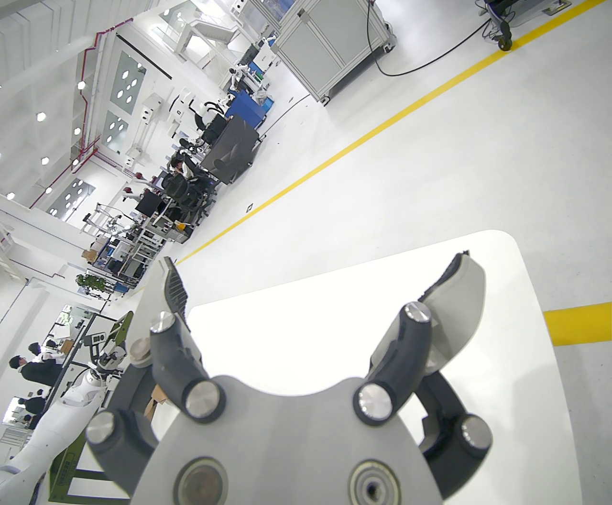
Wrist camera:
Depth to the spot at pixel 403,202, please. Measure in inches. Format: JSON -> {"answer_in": 46.9}
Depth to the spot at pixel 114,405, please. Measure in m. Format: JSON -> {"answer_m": 0.064}
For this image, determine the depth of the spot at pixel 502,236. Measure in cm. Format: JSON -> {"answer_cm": 27.2}
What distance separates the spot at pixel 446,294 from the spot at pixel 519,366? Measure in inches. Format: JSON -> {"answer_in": 9.4}
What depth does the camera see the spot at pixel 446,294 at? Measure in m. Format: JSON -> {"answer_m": 0.077}
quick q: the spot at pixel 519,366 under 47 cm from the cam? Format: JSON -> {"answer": true}
